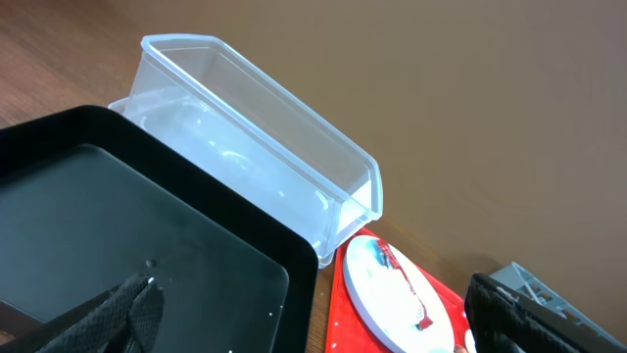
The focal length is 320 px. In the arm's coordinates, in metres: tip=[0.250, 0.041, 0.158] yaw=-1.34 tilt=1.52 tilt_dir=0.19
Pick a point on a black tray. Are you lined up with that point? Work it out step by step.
Black tray: at (119, 226)
Going straight down, the gripper lands: below the image
Error right in the image ~ -0.080 m
Error up in the image ~ 0.139 m
Image right, in the arm's axes = (cos(yaw), sin(yaw)) = (cos(-1.34), sin(-1.34)) = (0.229, -0.973)
Image up, in the arm's axes = (-sin(yaw), cos(yaw)) = (0.973, 0.229)
Move = error right * image right + error up * image up = -0.080 * (0.229, -0.973) + 0.139 * (0.973, 0.229) = (0.117, 0.110) m
New position = tip + move = (0.250, 0.041) + (0.117, 0.110) = (0.367, 0.151) m
Length of the move = sqrt(0.117**2 + 0.110**2) = 0.161 m
Lined up (within 0.02 m)? 0.161 >= 0.02, so no
